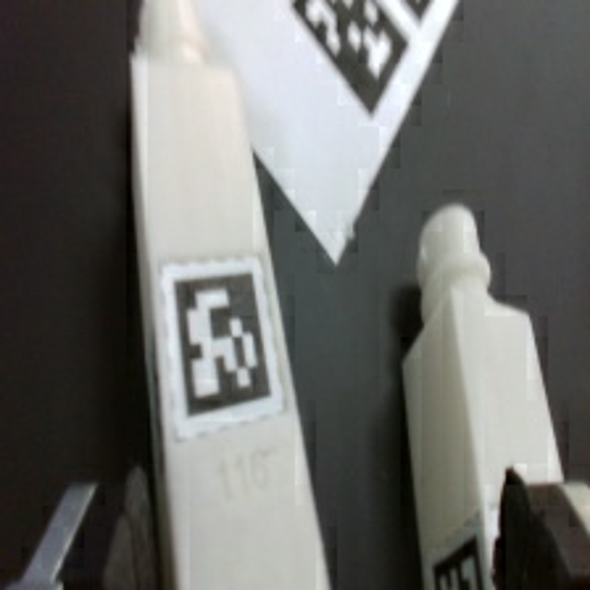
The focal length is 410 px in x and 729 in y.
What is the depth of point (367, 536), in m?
0.127
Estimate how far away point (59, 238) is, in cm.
12.6
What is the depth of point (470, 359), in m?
0.120
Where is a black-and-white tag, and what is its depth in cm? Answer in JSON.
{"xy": [222, 354], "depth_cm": 9.7}
